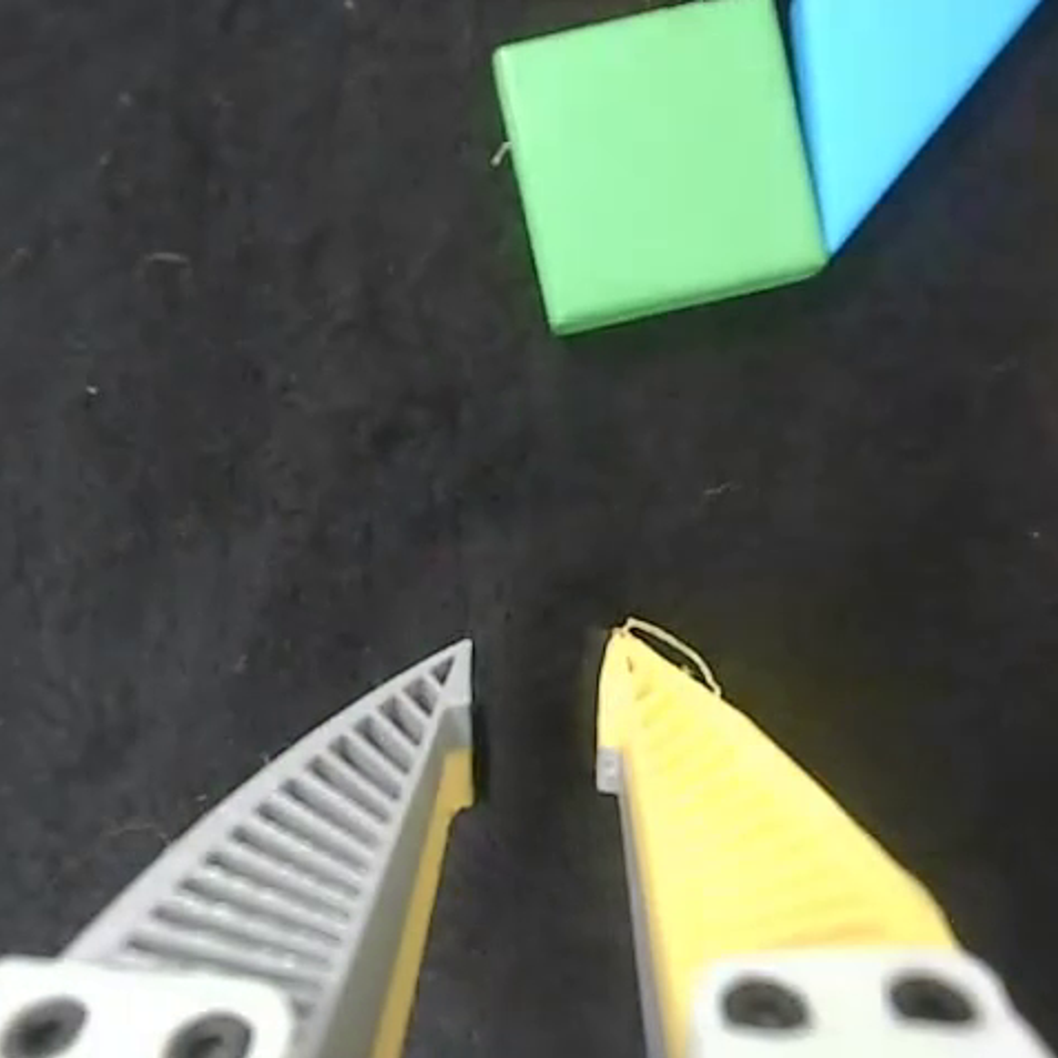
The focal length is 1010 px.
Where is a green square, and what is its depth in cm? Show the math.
Location: (653, 123)
Edges: (521, 192), (799, 130)
Size in pixels = sqrt((799 - 521)^2 + (192 - 130)^2) = 285 px
Actual size: about 3.4 cm
Depth = focal length * actual size / size in pixels = 1010 * 3.4 / 285 = 12.0 cm
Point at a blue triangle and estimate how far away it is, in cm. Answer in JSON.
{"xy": [888, 67], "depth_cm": 12.1}
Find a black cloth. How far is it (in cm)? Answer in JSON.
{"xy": [222, 422], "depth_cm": 13.5}
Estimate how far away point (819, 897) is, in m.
0.09
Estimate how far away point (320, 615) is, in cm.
13.7
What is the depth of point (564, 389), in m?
0.13
